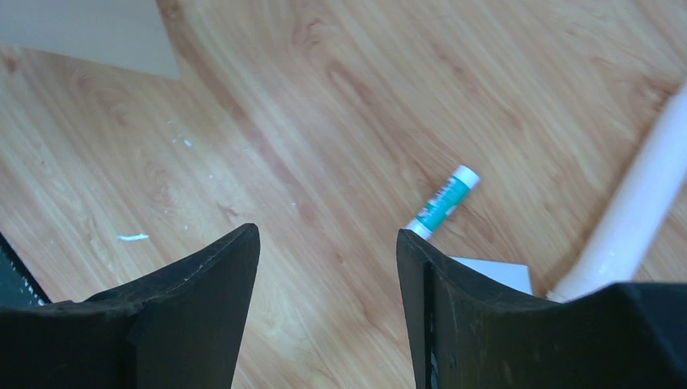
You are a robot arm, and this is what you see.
**Question:** Tell me how much more distant pixel (453, 220) is than pixel (561, 338).
**Answer:** Pixel (453, 220) sits 259 mm further back.

**Question:** When you look at this picture and think about how far things are from the camera, which would you say is nearer, pixel (589, 266) or pixel (612, 359)?
**Answer:** That would be pixel (612, 359).

**Question:** Work out how far pixel (80, 185) is from the camera's viewpoint.
**Answer:** Approximately 337 mm.

**Question:** How far does pixel (215, 318) lie from the point of view of this shot?
**Answer:** 100 mm from the camera.

**Question:** Given 600 mm, is pixel (229, 93) nearer the camera than that? (yes/no)
**Answer:** Yes.

